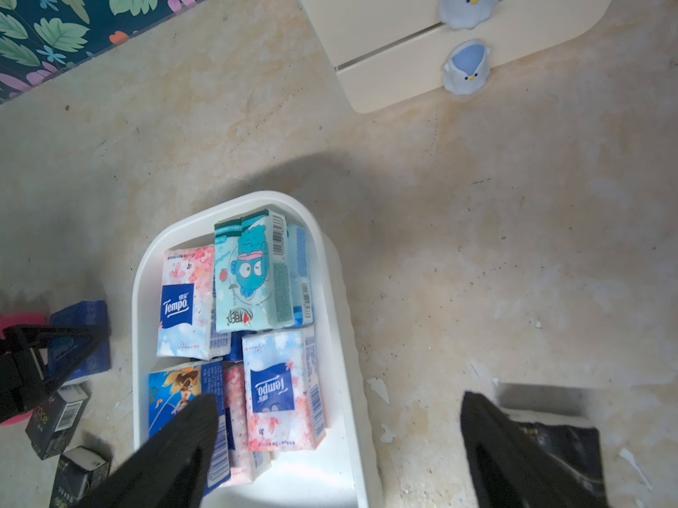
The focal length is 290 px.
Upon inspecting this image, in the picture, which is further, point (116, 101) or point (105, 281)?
point (116, 101)

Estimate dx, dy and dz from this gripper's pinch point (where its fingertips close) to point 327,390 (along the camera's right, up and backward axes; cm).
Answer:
(-0.6, -4.9, -12.6)

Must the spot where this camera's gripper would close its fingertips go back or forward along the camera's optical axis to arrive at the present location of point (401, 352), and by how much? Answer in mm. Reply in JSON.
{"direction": "forward", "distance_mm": 115}

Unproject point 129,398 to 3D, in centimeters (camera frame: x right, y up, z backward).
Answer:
(-21.8, -14.0, -28.8)

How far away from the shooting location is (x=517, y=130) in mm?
206

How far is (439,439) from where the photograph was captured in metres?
0.20

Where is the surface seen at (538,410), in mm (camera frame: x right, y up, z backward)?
(122, -90, -182)

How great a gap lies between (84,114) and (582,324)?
1.933 ft

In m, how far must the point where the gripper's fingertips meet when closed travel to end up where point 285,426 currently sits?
0.11

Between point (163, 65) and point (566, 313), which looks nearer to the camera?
point (566, 313)

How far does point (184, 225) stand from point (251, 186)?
0.272 feet

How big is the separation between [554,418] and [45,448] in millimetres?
455

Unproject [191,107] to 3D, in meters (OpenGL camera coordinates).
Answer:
(-0.169, 0.156, -0.315)

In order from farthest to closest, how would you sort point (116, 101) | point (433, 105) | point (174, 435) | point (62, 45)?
point (62, 45)
point (116, 101)
point (433, 105)
point (174, 435)

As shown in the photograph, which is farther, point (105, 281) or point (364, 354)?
point (105, 281)

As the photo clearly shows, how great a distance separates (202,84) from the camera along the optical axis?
313 millimetres

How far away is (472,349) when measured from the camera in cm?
19.7

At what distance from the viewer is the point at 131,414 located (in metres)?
0.28

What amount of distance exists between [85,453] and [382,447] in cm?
30.5

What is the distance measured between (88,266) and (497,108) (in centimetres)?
45.4

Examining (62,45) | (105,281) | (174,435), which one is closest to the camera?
(174,435)

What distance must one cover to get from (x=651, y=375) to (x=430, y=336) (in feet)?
0.39

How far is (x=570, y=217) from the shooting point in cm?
19.0

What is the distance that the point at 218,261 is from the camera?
0.20 meters

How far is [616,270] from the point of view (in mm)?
180

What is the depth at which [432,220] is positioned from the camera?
8.51 inches

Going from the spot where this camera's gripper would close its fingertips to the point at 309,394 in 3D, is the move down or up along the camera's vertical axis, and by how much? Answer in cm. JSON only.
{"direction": "down", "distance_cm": 4.0}
